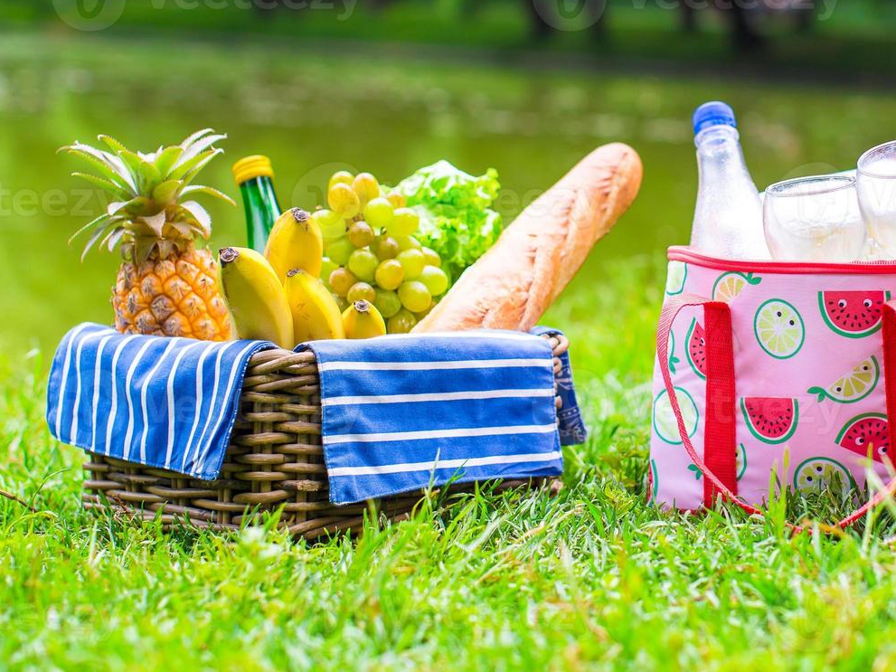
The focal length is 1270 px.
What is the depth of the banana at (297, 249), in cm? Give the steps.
Opposite edges: (282, 213), (282, 282)
Real span: about 12.3 cm
Span in the image = 282 - 213 = 69 px
Distance = focal length * real span / span in the image = 1270 * 12.3 / 69 = 226.4 cm
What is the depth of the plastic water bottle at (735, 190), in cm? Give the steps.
Opposite edges: (729, 106), (729, 259)
Real span: about 27.9 cm
Span in the image = 259 - 106 = 153 px
Distance = focal length * real span / span in the image = 1270 * 27.9 / 153 = 231.6 cm
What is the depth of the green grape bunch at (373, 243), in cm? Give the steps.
Opposite edges: (332, 175), (412, 329)
Real span: about 34.4 cm
Span in the image = sqrt((412 - 332)^2 + (329 - 175)^2) = 174 px
Distance = focal length * real span / span in the image = 1270 * 34.4 / 174 = 251.1 cm
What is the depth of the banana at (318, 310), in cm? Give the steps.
Opposite edges: (301, 269), (315, 340)
Real span: about 12.8 cm
Span in the image = sqrt((315 - 301)^2 + (340 - 269)^2) = 72 px
Distance = focal length * real span / span in the image = 1270 * 12.8 / 72 = 225.8 cm
